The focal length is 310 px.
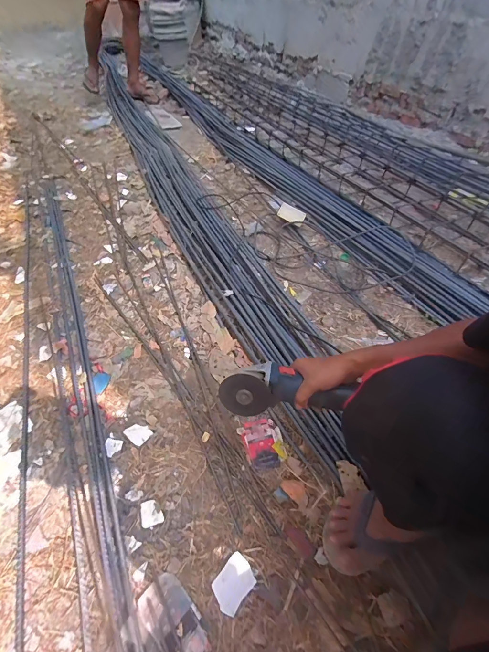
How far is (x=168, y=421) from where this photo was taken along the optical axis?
2.409 ft

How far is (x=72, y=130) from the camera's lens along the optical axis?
1.70 metres

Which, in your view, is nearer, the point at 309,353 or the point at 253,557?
the point at 253,557

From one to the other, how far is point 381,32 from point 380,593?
7.091 feet

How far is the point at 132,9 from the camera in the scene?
1.58 metres

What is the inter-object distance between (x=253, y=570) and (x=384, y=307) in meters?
0.75

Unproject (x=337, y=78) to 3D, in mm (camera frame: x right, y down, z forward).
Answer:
(547, -1447, 1789)

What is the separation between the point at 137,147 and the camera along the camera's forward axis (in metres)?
1.56

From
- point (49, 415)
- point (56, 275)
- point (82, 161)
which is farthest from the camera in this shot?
point (82, 161)

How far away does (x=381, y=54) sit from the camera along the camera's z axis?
61.15 inches

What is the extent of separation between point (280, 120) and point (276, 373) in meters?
1.61

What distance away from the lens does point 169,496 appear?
24.73 inches

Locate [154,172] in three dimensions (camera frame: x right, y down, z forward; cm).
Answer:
(-41.9, -72.0, 142.9)

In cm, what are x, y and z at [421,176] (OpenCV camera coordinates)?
(74.9, -63.0, 129.0)

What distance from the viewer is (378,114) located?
1759mm

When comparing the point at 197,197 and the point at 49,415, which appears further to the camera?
the point at 197,197

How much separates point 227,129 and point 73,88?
3.981 feet

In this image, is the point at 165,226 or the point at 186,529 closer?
the point at 186,529

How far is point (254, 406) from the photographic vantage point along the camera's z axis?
0.53 meters

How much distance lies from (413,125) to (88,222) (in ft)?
5.72

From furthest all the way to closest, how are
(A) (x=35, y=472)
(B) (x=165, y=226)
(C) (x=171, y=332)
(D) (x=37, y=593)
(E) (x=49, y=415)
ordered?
(B) (x=165, y=226)
(C) (x=171, y=332)
(E) (x=49, y=415)
(A) (x=35, y=472)
(D) (x=37, y=593)

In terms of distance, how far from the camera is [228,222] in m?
1.21

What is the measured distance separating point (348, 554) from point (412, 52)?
6.721 ft
